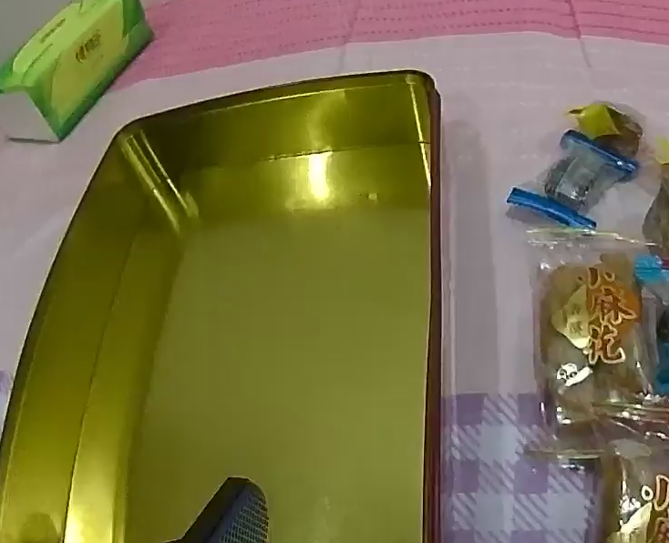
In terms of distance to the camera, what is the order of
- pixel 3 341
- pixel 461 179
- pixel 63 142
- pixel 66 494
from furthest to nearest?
pixel 63 142 > pixel 3 341 > pixel 461 179 > pixel 66 494

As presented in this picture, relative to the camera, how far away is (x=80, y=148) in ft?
1.278

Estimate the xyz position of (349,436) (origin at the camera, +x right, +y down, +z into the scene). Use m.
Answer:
(0.005, 0.063, 0.208)

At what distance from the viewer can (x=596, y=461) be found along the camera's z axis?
0.174 m

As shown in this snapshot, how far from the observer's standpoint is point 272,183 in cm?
30.0

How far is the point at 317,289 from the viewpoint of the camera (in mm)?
252

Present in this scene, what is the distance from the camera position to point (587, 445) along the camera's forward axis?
0.173m

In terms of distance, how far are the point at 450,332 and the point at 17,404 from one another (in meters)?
0.187

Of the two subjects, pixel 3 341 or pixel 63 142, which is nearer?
pixel 3 341

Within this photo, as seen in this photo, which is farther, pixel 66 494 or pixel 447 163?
pixel 447 163

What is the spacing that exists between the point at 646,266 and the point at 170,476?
0.210 metres

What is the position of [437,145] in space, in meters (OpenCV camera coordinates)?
(0.040, -0.051, 0.219)

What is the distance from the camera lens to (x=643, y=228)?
22.5 centimetres

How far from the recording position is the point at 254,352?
0.795 ft

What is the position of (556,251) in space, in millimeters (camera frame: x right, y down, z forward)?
(94, -9, 225)

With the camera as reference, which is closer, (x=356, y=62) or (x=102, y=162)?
(x=102, y=162)

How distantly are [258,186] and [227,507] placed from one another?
0.224 metres

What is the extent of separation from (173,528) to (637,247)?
8.84 inches

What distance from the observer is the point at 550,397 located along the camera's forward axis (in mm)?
183

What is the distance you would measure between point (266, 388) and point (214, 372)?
0.028m

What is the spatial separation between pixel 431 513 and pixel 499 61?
27.6cm

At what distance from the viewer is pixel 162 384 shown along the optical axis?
0.247 meters

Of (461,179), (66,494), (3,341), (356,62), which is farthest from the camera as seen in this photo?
(356,62)
